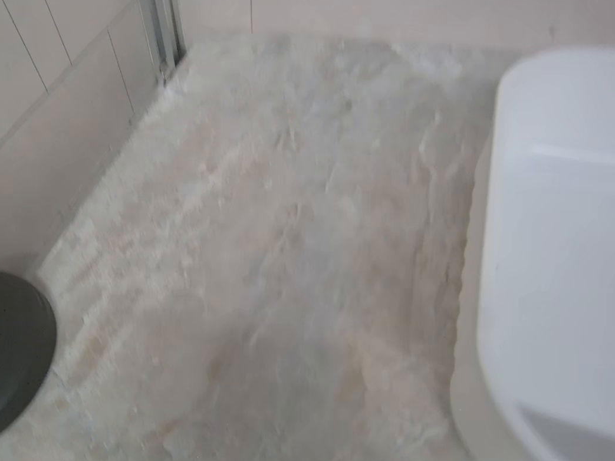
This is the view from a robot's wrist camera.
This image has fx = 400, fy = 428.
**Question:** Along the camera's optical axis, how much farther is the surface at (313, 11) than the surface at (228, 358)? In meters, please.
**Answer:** 0.195

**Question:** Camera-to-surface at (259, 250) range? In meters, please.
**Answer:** 0.259

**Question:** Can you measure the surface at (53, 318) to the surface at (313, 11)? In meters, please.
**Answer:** 0.352

